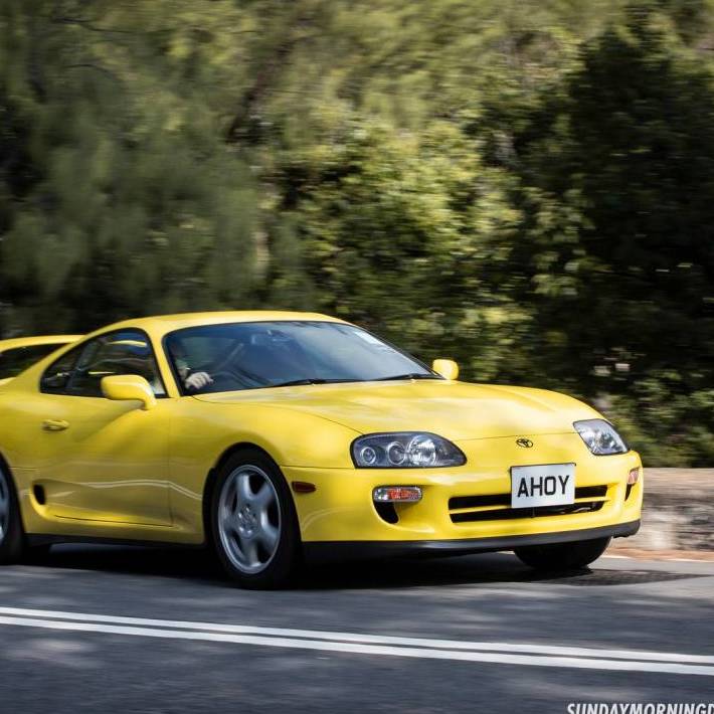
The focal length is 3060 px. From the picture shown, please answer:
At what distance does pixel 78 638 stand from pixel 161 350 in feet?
13.9

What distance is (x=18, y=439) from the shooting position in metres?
17.0

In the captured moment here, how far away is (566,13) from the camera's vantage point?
128 feet

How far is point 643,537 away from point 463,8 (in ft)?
61.7

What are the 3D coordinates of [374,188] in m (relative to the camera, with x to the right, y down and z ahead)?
(0.19, -1.78, 32.37)

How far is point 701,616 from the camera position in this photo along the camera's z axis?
40.3ft

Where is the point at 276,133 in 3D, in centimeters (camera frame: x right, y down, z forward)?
(-86, -238, 3265)

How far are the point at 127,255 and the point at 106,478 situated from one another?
1167cm

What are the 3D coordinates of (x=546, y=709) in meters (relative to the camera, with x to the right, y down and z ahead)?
(0.56, 1.04, 9.06)

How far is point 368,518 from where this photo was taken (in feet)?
44.7

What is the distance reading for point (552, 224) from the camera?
27.7m

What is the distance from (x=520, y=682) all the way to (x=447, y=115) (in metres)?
25.8

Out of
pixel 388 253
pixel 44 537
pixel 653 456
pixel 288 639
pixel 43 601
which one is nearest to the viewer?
pixel 288 639

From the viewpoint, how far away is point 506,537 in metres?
13.9

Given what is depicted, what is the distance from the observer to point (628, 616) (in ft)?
40.2

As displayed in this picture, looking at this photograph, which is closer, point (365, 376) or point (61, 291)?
point (365, 376)

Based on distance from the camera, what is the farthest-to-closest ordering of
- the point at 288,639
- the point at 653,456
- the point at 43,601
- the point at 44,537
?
the point at 653,456
the point at 44,537
the point at 43,601
the point at 288,639

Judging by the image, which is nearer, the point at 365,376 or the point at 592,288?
the point at 365,376

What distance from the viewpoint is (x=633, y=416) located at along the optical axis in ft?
87.2

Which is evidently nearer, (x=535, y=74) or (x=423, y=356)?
(x=423, y=356)

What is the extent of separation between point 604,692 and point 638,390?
17367 millimetres

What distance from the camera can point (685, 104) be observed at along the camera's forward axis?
87.4ft

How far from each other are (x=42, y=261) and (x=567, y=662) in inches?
668
